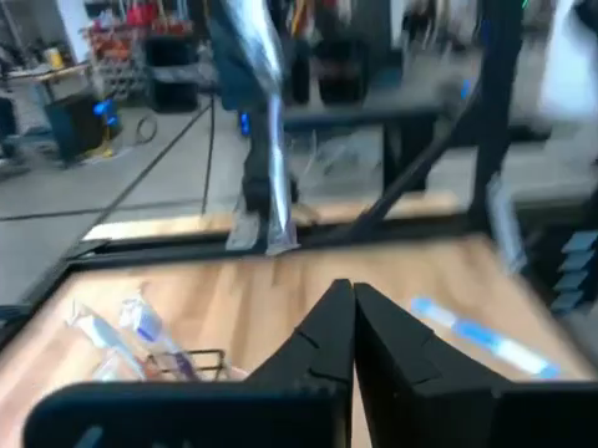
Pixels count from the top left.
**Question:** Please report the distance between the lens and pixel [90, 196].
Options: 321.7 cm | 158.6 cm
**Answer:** 321.7 cm

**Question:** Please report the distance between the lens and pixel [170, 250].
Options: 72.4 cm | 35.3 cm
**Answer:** 72.4 cm

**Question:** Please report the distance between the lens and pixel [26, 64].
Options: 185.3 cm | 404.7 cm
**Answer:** 404.7 cm

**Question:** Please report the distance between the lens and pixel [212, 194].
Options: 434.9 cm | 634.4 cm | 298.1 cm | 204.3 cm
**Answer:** 298.1 cm

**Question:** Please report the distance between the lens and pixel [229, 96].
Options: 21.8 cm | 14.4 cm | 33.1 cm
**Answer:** 33.1 cm

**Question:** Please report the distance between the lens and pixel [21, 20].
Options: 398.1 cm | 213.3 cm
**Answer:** 398.1 cm

